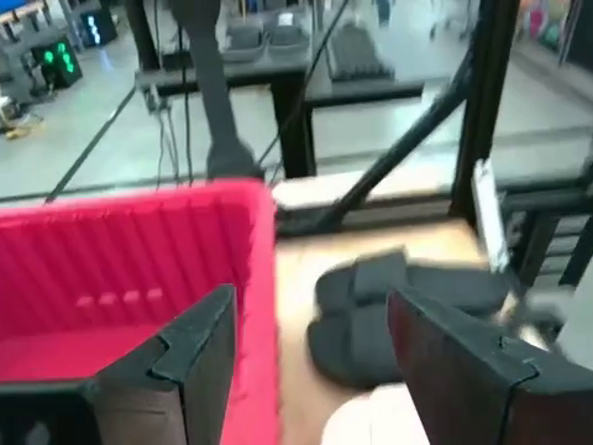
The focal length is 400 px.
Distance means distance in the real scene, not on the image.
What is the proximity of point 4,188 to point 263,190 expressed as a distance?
10.094 ft

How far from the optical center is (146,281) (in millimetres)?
505

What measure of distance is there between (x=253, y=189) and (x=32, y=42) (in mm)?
5153

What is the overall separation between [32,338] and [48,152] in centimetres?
311.9

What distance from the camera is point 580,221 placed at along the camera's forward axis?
0.68 m

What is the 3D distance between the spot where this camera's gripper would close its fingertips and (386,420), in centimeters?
33.2

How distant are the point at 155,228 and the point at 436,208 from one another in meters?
0.47

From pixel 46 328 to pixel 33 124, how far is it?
3.90 meters

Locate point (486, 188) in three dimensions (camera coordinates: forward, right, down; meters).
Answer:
(0.601, 0.278, -0.050)

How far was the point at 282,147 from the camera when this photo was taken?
115.0cm

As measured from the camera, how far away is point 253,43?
108.7cm

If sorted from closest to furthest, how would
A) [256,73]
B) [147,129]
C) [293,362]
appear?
[293,362] < [256,73] < [147,129]

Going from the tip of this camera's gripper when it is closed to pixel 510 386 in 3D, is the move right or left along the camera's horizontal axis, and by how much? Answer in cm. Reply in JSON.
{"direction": "right", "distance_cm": 2.7}

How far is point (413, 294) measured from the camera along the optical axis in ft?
0.32

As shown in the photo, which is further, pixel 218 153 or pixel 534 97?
pixel 534 97

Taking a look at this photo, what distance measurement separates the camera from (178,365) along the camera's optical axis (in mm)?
62

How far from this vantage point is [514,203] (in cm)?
67.7

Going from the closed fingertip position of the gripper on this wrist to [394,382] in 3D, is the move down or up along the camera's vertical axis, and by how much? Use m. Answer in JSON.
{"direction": "down", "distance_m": 0.155}

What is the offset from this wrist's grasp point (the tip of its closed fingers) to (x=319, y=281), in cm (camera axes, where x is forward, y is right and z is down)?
(46.5, 2.7, 6.4)

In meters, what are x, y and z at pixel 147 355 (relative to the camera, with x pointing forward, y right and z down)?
(0.064, -0.025, 0.022)

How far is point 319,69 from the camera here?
3.728 ft

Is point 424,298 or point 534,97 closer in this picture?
point 424,298

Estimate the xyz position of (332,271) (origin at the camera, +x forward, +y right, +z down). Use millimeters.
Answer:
(580, 52, 70)

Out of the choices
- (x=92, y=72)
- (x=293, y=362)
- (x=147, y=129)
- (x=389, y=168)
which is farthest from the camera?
(x=92, y=72)

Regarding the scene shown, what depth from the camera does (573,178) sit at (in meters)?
0.71

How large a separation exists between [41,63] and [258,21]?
4283 millimetres

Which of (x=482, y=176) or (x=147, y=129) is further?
(x=147, y=129)
